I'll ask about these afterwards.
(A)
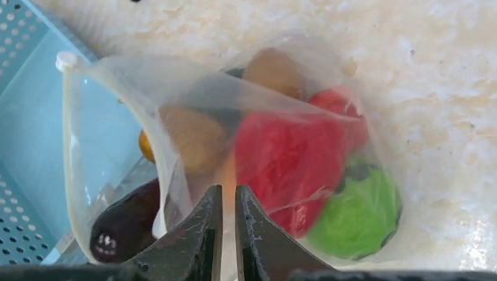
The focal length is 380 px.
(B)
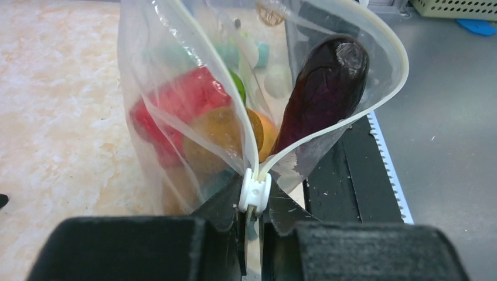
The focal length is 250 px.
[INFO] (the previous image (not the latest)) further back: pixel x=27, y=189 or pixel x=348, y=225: Pixel x=27, y=189
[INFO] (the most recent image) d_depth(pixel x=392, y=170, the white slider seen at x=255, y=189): 0.250 m
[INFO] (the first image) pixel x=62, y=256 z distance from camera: 0.344 m
